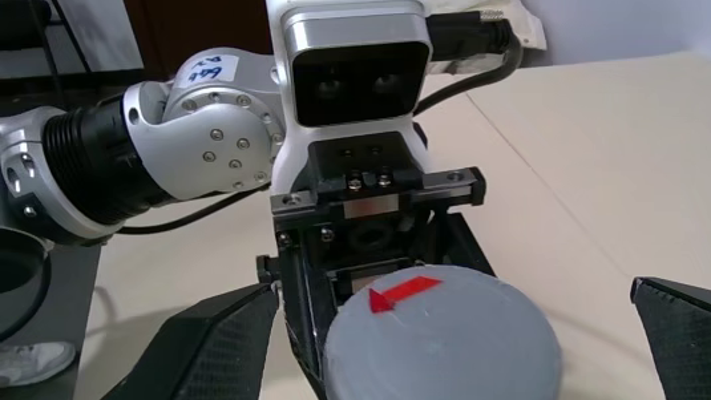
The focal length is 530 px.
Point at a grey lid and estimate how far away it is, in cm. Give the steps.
Pixel: (444, 380)
Edge pixels: (324, 372), (560, 372)
Apparent size = 560 − 324 = 236 px
Physical size ≈ 4.4 cm
Depth = focal length × physical size / apparent size = 530 × 4.4 / 236 = 9.9 cm
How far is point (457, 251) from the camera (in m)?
0.188
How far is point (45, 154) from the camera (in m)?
0.245
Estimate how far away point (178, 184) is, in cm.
25.7
